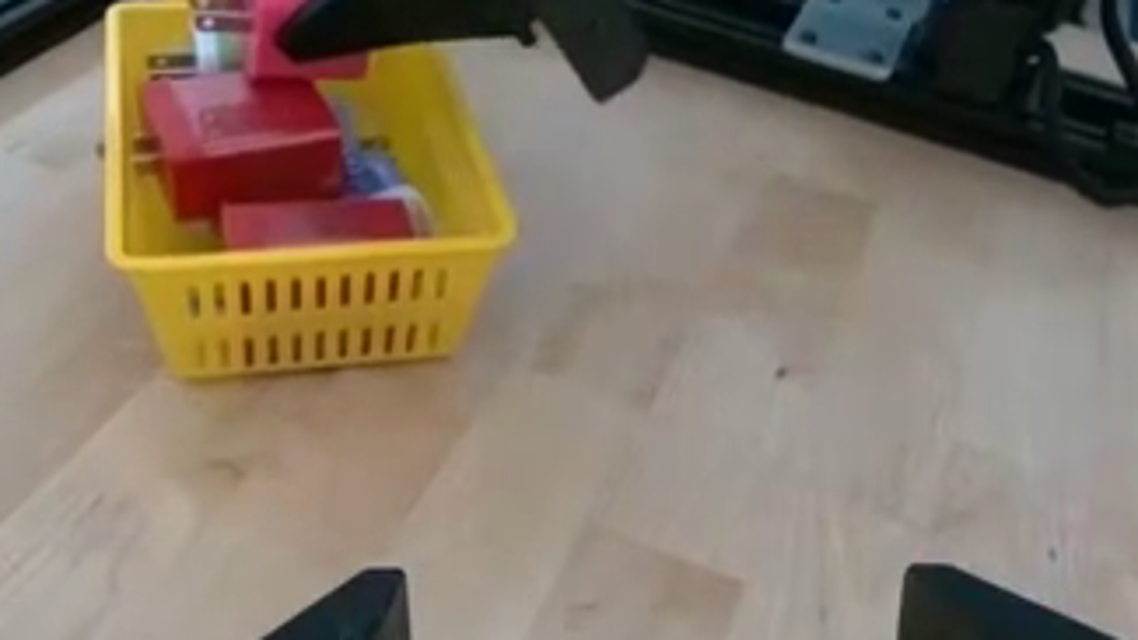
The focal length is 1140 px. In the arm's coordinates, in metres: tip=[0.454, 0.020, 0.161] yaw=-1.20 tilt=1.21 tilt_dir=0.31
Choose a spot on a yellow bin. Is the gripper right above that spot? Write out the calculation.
Yellow bin: pixel (313, 306)
Spot straight below the gripper: below the image
Gap right in the image ≈ -0.061 m
Gap up in the image ≈ 0.193 m
Image right, in the arm's axes = (cos(yaw), sin(yaw)) = (cos(-1.20), sin(-1.20)) = (0.362, -0.932)
Image up, in the arm's axes = (-sin(yaw), cos(yaw)) = (0.932, 0.362)
Move = gap right × image right + gap up × image up = -0.061 × (0.362, -0.932) + 0.193 × (0.932, 0.362) = (0.158, 0.127) m
Target = tip + move = (0.454, 0.020) + (0.158, 0.127) = (0.612, 0.147) m
Distance to move = √(0.158² + 0.127²) = 0.203 m
Lined up (within 0.02 m)? 0.203 ≥ 0.02, so no
